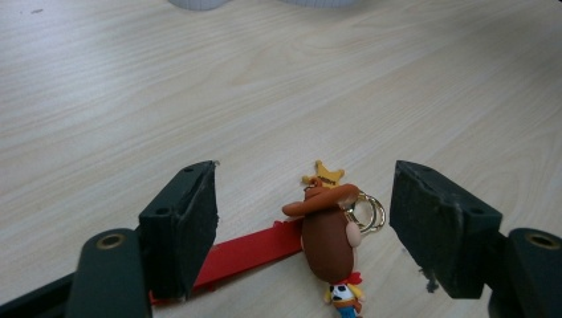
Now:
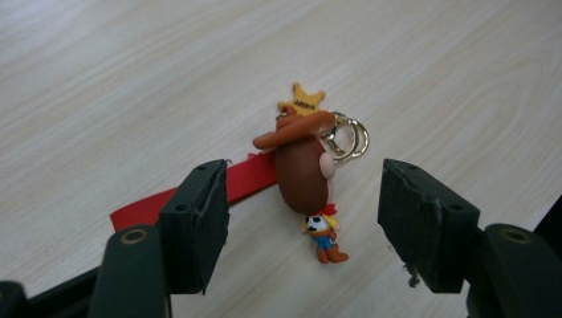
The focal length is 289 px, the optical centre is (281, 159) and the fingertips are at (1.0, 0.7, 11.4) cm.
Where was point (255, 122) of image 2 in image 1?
[280, 193]
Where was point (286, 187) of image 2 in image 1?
[313, 253]
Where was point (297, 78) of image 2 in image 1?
[319, 157]
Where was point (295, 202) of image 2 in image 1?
[321, 269]
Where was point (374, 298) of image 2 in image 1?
out of view
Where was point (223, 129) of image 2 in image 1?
[251, 197]
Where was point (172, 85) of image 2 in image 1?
[209, 154]
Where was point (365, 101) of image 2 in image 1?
[379, 181]
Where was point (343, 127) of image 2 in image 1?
[361, 203]
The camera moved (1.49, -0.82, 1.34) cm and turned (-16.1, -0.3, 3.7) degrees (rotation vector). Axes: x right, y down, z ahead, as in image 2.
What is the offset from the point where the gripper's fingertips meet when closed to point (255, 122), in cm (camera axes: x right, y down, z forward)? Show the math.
Match in image 1: (280, 193)
Lens distortion: small
With the camera's turn undone = (280, 193) rotated by (16.1, 0.3, -3.7) degrees = (281, 111)
Parallax in x = 281 − 255 = 26 px
Pixels from centre = 281 − 281 = 0 px
Depth = (focal length × move right − pixels from centre × move ahead) / parallax = (289 × 1.49 − 0 × 1.34) / 26 = (430.61 − 0) / 26 = 430.61 / 26 = 16.6 cm
Right of the camera = (x − centre x) × depth / focal length = (255 − 281) × 16.6 / 289 = -1.5 cm
Down from the camera = (y − centre y) × depth / focal length = (122 − 159) × 16.6 / 289 = -2.1 cm
From the fingertips = (right, down, depth) − fingertips = (-1.5, -2.1, 16.6) − (1.0, 0.7, 11.4) = (-2.5, -2.8, 5.2) cm
Between the fingers? no
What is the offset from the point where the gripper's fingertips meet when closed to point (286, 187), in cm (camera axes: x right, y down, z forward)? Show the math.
Match in image 1: (313, 253)
Lens distortion: small
With the camera's turn undone = (313, 253) rotated by (16.1, 0.3, -3.7) degrees = (316, 167)
Parallax in x = 316 − 286 = 30 px
Pixels from centre = 316 − 281 = 35 px
Depth = (focal length × move right − pixels from centre × move ahead) / parallax = (289 × 1.49 − 35 × 1.34) / 30 = (430.61 − 46.9) / 30 = 383.71 / 30 = 12.8 cm
Right of the camera = (x − centre x) × depth / focal length = (286 − 281) × 12.8 / 289 = 0.2 cm
Down from the camera = (y − centre y) × depth / focal length = (187 − 159) × 12.8 / 289 = 1.2 cm
From the fingertips = (right, down, depth) − fingertips = (0.2, 1.2, 12.8) − (1.0, 0.7, 11.4) = (-0.8, 0.5, 1.4) cm
Between the fingers? maybe
